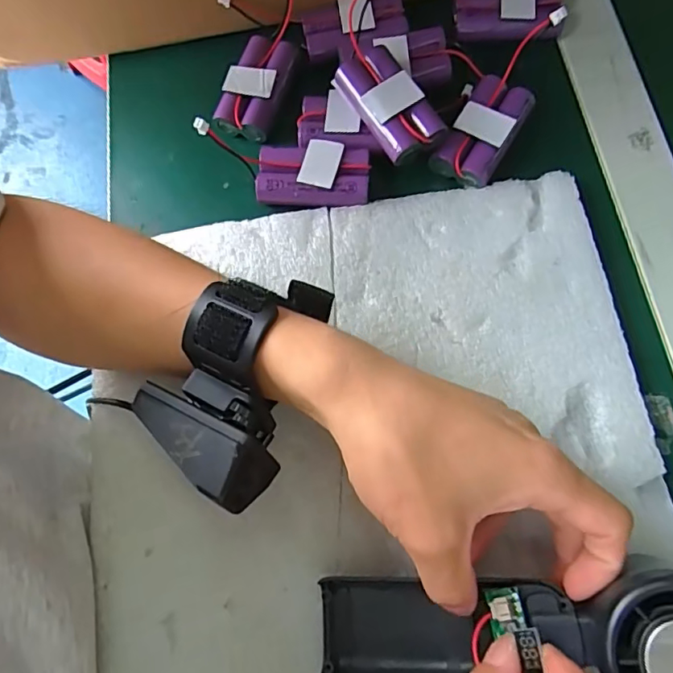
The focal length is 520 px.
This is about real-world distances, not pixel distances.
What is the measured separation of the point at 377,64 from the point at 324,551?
269 mm

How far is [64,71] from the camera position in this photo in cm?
121.7

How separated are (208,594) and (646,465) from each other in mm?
218

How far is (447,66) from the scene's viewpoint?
32.1cm

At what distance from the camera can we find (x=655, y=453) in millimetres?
254

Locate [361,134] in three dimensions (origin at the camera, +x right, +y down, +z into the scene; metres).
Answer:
(0.015, -0.120, 0.307)

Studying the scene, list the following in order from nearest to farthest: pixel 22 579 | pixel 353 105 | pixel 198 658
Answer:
pixel 22 579 → pixel 198 658 → pixel 353 105

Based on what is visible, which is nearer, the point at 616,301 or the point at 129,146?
the point at 616,301

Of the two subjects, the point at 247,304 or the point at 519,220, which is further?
the point at 519,220

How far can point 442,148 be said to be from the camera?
0.988 feet

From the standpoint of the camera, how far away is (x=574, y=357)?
0.268 m

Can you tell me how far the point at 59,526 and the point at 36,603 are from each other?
44 mm

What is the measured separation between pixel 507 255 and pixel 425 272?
0.045 metres

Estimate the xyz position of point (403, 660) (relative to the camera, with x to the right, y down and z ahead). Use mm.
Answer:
(29, 140, 230)

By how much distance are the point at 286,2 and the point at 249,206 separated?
13.1 cm

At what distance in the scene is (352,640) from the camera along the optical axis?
0.773 feet

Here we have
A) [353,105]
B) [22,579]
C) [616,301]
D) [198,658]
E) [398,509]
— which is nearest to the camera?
[398,509]

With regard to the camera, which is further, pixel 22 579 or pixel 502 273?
pixel 502 273

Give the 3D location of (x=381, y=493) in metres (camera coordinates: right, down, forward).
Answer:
(0.016, 0.057, 0.191)

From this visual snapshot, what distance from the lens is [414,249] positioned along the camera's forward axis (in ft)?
0.955

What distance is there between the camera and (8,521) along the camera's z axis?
0.223 meters

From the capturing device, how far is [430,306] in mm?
282

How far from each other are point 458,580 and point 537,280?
158mm
